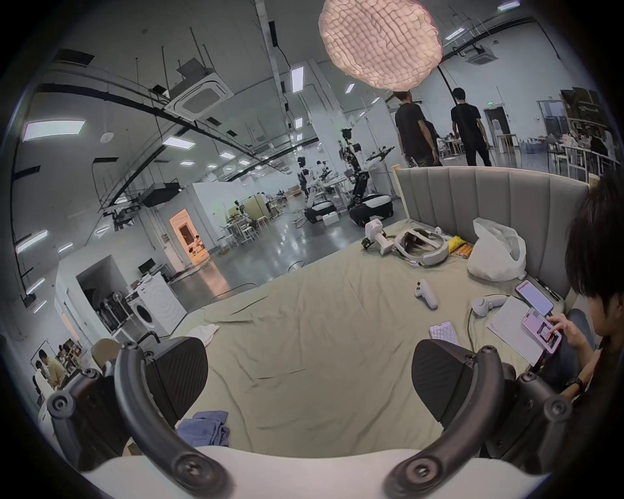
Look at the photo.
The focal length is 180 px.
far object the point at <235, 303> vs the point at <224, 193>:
point at <224, 193>
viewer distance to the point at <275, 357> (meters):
0.61
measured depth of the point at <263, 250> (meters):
4.09
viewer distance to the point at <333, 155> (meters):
5.56
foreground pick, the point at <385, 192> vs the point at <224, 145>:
point at <385, 192>
